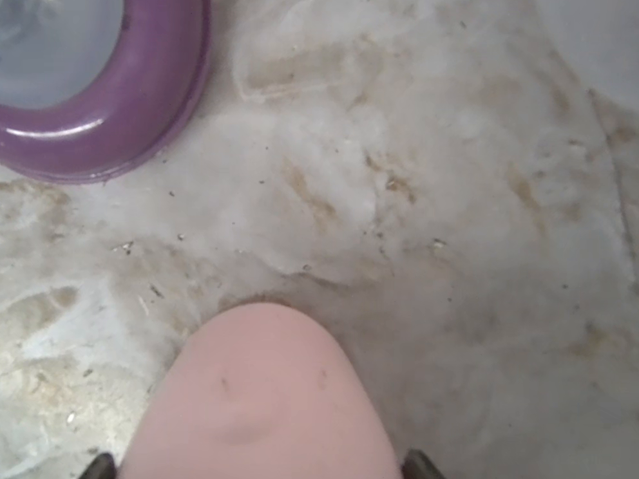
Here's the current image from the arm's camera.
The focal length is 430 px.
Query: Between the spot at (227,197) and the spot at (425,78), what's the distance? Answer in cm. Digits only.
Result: 5.7
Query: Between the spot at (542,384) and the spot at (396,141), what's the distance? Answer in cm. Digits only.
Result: 6.9
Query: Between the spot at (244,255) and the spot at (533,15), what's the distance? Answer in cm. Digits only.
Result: 9.0
